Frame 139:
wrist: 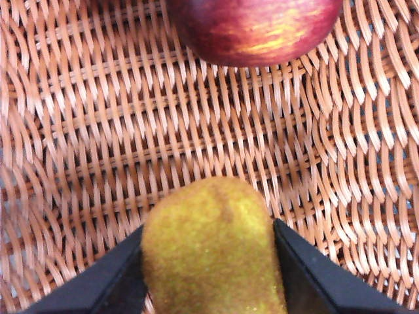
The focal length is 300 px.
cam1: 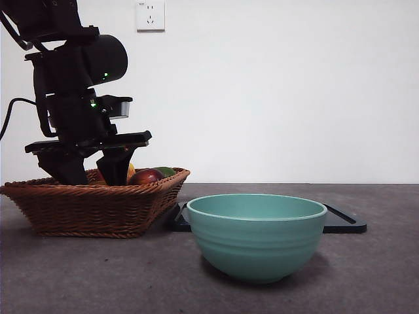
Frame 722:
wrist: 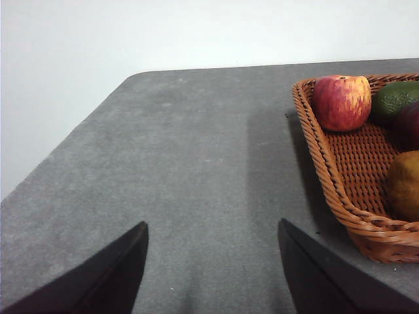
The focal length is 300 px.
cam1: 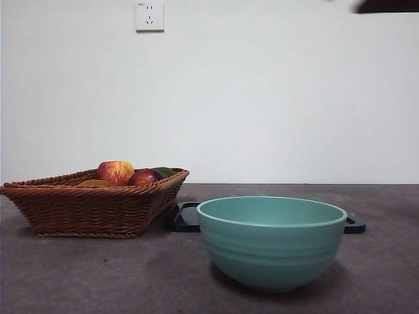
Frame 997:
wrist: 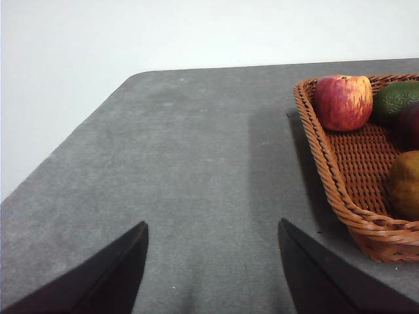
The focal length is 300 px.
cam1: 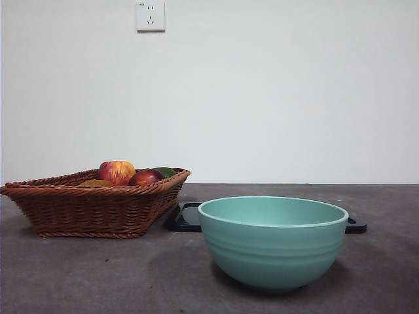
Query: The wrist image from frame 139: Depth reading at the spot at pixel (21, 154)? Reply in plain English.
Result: Somewhere near 12.9 centimeters.
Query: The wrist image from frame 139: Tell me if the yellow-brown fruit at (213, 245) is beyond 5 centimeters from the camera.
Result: Yes.
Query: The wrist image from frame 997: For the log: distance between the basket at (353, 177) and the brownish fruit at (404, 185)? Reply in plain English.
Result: About 6.6 centimeters.
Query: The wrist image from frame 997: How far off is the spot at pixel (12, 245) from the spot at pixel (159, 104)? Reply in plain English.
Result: I'd say 33.8 centimeters.
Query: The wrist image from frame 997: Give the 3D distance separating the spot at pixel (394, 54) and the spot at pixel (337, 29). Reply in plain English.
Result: It's about 15.0 centimeters.
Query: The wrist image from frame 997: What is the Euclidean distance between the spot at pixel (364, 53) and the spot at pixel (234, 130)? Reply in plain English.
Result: Just about 44.2 centimeters.
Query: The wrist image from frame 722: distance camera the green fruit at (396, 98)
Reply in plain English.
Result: It's 36.3 centimeters away.
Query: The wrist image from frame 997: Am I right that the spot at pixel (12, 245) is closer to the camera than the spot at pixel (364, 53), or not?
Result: Yes.
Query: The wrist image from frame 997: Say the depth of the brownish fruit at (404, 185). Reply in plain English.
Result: It's 24.8 centimeters away.
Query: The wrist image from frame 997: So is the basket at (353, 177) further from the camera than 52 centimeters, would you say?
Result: No.
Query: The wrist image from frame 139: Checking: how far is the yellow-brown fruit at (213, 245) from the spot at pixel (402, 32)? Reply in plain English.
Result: That's roughly 9.9 centimeters.
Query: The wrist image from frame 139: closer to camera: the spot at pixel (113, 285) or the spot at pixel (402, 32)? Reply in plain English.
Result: The spot at pixel (113, 285), it seems.
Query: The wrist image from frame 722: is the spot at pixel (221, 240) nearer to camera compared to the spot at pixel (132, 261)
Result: No.
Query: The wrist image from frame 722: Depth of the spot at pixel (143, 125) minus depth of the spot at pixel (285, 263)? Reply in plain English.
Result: By about 36.4 centimeters.
